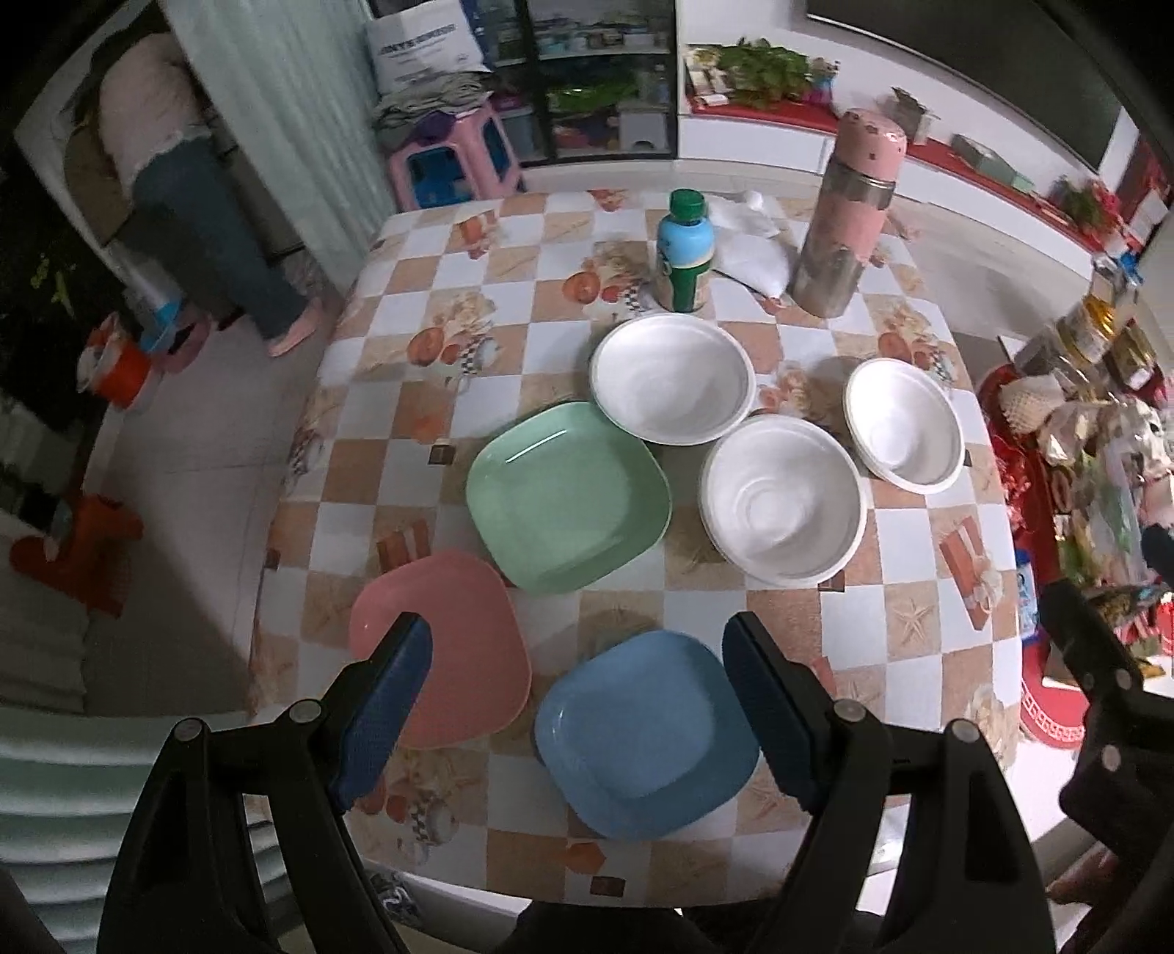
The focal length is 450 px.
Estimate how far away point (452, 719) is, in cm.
32.8
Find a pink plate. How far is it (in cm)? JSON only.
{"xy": [475, 690], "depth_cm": 33.5}
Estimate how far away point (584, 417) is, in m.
0.397
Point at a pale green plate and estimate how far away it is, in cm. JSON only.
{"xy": [569, 498], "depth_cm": 38.5}
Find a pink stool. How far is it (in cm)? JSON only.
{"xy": [478, 157], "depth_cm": 103.6}
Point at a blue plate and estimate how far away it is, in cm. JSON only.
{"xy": [646, 740], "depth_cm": 30.2}
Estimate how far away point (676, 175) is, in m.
1.335
